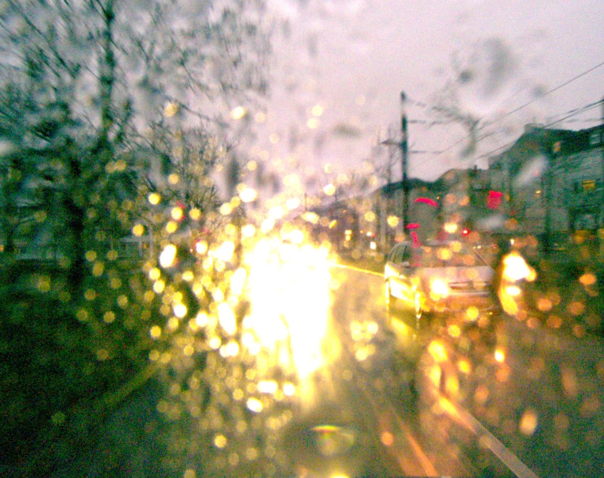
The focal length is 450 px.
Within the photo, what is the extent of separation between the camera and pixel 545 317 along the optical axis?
28.5 feet

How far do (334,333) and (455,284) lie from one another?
286 cm

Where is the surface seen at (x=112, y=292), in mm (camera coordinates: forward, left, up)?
(16785, 7031, -2019)

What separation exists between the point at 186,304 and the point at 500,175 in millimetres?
75118

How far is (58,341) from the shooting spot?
800cm

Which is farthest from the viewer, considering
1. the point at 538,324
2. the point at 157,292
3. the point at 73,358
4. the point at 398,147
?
the point at 398,147

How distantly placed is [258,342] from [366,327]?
7.71 feet

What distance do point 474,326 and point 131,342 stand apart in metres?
6.50

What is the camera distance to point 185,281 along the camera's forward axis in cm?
2158

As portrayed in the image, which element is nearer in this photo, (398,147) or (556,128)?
(398,147)

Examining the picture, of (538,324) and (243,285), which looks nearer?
(538,324)

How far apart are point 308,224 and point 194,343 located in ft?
169

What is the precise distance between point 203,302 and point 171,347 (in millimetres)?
5943

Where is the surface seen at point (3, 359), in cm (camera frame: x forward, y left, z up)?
(669, 446, -181)

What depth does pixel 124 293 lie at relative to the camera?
16052 millimetres

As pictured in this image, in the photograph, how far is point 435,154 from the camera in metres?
21.3

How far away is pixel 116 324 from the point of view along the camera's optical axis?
9743mm

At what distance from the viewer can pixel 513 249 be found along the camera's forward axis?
2167 inches

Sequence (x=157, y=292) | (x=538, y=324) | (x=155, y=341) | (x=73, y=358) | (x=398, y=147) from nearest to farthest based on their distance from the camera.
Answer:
(x=73, y=358) → (x=155, y=341) → (x=538, y=324) → (x=157, y=292) → (x=398, y=147)

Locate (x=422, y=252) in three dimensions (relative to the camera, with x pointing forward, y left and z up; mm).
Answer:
(9703, -2576, -287)

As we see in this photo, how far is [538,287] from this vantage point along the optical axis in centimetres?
1440

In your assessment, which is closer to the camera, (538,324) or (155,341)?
(155,341)

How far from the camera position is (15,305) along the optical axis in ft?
43.5
